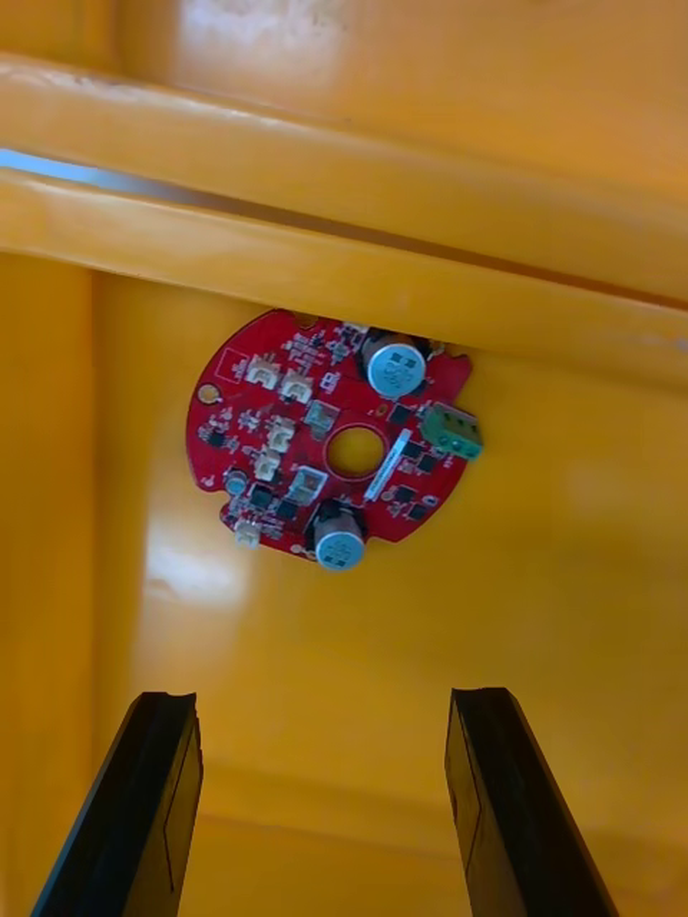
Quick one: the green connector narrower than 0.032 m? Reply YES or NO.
YES

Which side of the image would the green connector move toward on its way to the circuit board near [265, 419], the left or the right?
Left

